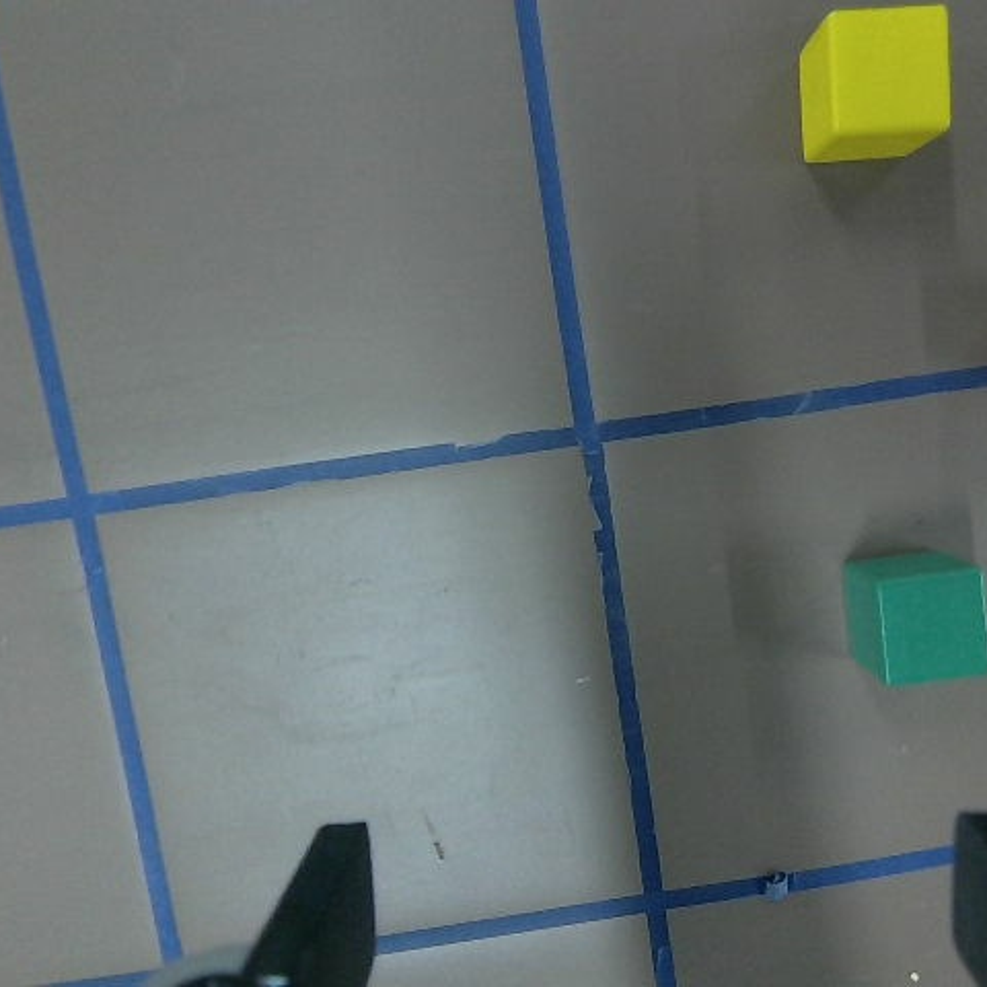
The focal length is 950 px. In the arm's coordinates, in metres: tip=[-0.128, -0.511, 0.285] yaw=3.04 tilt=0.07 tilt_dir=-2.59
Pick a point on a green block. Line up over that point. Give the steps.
Green block: at (916, 605)
Going straight down, the gripper lands at: (578, 574)
Offset right in the picture: about 0.145 m
Offset up in the picture: about -0.010 m
Picture right, in the arm's axes = (cos(yaw), sin(yaw)) = (cos(3.04), sin(3.04)) = (-0.995, 0.101)
Picture up, in the arm's axes = (-sin(yaw), cos(yaw)) = (-0.101, -0.995)
Move = offset right * picture right + offset up * picture up = 0.145 * (-0.995, 0.101) + (-0.010) * (-0.101, -0.995) = (-0.143, 0.025) m
Goal = tip + move = (-0.128, -0.511) + (-0.143, 0.025) = (-0.271, -0.486) m
Length of the move = sqrt((-0.143)^2 + 0.025^2) = 0.145 m
Lined up before the move (within 0.02 m)? 0.145 >= 0.02, so no
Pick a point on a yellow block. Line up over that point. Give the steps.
Yellow block: at (874, 66)
Going straight down, the gripper lands at: (578, 574)
Offset right in the picture: about 0.123 m
Offset up in the picture: about 0.214 m
Picture right, in the arm's axes = (cos(yaw), sin(yaw)) = (cos(3.04), sin(3.04)) = (-0.995, 0.101)
Picture up, in the arm's axes = (-sin(yaw), cos(yaw)) = (-0.101, -0.995)
Move = offset right * picture right + offset up * picture up = 0.123 * (-0.995, 0.101) + 0.214 * (-0.101, -0.995) = (-0.144, -0.201) m
Goal = tip + move = (-0.128, -0.511) + (-0.144, -0.201) = (-0.272, -0.712) m
Length of the move = sqrt((-0.144)^2 + (-0.201)^2) = 0.247 m
Lined up before the move (within 0.02 m)? 0.247 >= 0.02, so no
